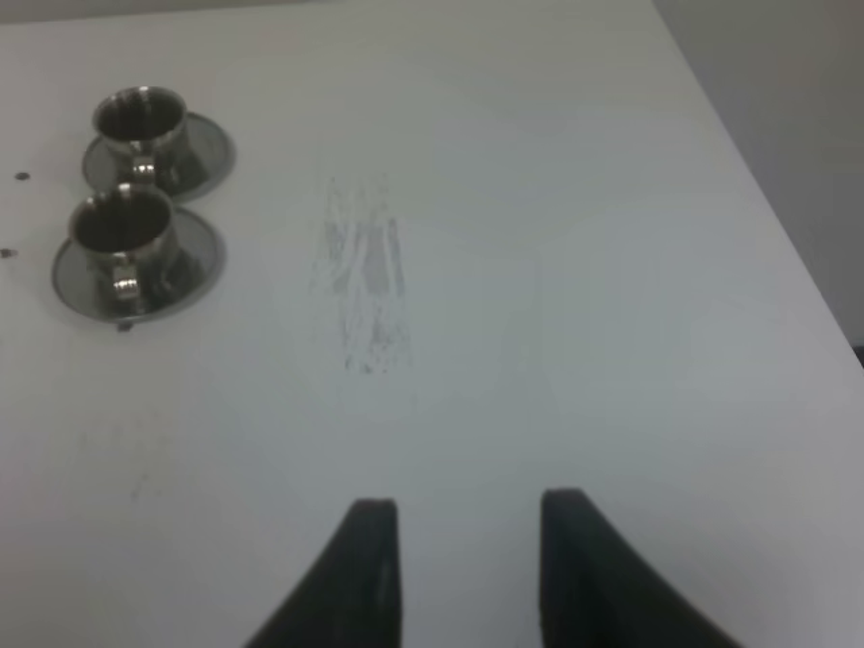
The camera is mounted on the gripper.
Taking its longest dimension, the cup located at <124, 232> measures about 71 mm.
